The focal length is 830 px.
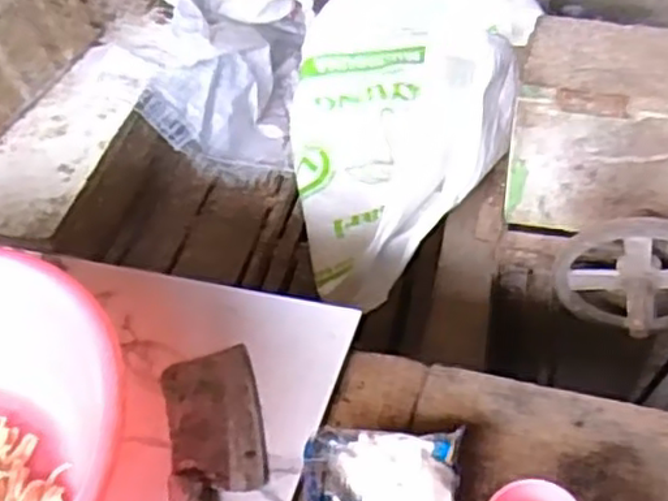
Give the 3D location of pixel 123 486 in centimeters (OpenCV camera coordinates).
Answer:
(-17.4, 19.6, 70.0)

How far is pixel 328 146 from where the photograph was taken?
4.400 ft

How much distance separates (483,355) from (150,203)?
2.350ft

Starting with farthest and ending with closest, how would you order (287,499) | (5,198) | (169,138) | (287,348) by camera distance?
(169,138) > (5,198) > (287,348) > (287,499)

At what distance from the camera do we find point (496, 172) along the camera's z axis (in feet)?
3.76

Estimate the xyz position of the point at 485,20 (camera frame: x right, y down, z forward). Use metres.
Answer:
(0.263, -0.400, 1.426)

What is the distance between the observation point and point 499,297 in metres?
1.16

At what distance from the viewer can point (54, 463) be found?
2.424ft

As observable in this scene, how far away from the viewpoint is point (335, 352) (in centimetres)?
77.5

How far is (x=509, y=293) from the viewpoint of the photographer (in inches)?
45.02

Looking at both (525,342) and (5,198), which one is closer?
(525,342)

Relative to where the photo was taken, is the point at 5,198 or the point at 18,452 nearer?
the point at 18,452

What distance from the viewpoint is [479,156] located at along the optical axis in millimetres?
1111

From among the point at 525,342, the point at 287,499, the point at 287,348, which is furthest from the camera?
the point at 525,342

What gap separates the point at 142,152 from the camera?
150.0 centimetres

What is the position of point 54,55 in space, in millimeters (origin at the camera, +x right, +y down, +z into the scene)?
(-480, -337, 1484)

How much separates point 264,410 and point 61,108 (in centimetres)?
87.6

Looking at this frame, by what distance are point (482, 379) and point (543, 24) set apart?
0.48 m

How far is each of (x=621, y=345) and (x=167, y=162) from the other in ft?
2.85

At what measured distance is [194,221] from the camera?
149.2 cm

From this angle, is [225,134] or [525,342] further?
[225,134]

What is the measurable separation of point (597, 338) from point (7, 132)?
0.99m

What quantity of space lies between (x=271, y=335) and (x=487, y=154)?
1.535ft
